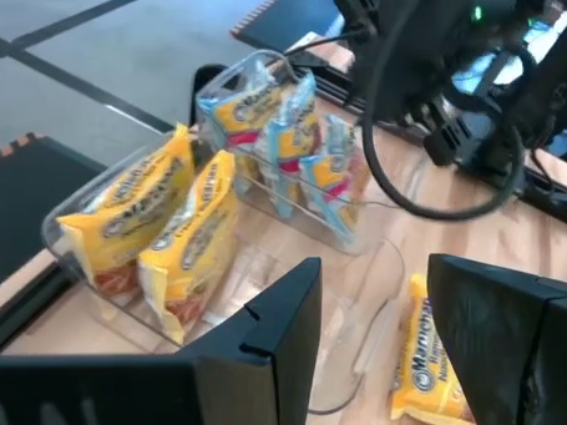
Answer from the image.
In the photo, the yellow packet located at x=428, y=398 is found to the right of the gripper.
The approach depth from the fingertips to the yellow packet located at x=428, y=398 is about 0.193 m.
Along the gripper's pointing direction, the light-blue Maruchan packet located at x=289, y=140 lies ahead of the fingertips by 0.346 m.
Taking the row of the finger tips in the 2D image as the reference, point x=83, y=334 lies below it.
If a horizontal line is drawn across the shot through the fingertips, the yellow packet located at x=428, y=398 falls below it.
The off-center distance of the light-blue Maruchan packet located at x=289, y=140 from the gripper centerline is 0.063 m to the left.
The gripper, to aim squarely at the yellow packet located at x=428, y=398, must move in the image down.
